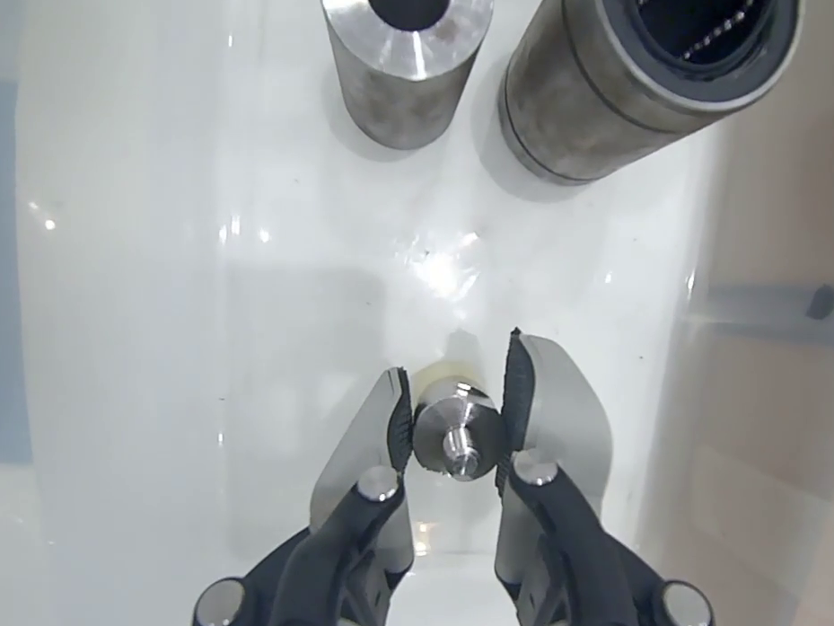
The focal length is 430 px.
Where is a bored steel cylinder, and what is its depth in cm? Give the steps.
Location: (404, 30)
Edge pixels: (329, 31), (485, 31)
Size in pixels = 485 - 329 = 156 px
Real size: about 3.4 cm
Distance from the camera = focal length * real size / size in pixels = 430 * 3.4 / 156 = 9.4 cm
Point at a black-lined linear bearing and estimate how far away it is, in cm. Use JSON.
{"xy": [632, 58], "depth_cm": 7.9}
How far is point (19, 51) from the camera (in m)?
0.115
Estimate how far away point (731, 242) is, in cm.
15.2
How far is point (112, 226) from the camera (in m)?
0.130
